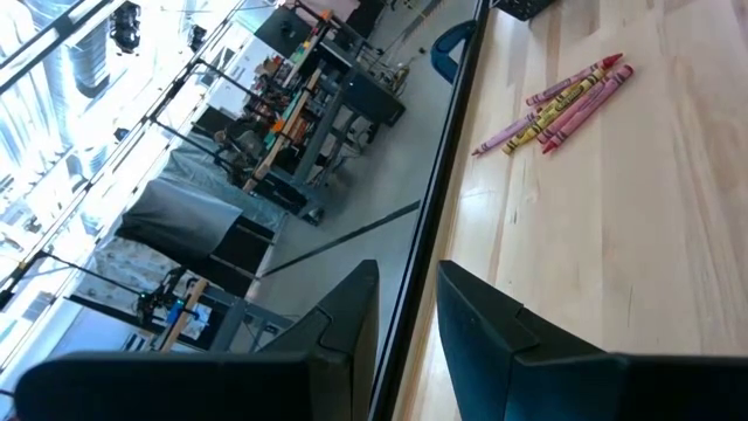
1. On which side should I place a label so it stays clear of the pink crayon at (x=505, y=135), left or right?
left
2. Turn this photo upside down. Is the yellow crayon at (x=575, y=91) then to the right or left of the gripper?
left
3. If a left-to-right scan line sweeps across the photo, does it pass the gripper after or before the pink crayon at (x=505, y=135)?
before
